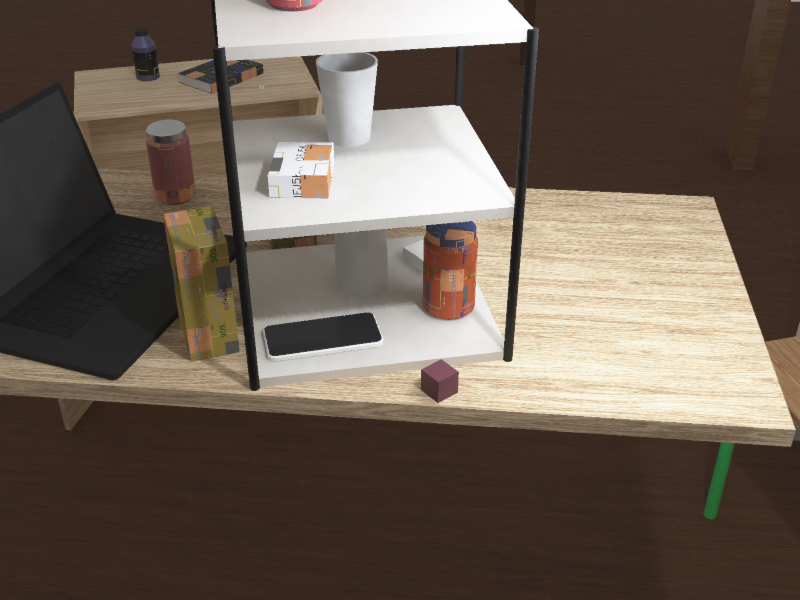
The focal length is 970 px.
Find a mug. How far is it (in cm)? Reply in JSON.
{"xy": [361, 262], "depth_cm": 130.2}
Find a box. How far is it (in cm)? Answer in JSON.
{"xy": [301, 170], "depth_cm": 112.4}
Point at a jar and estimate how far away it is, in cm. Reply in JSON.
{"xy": [170, 162], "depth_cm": 153.2}
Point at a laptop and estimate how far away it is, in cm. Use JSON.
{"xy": [74, 251], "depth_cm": 143.6}
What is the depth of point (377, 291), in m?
1.337
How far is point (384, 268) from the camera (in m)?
1.330
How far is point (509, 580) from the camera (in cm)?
205.4
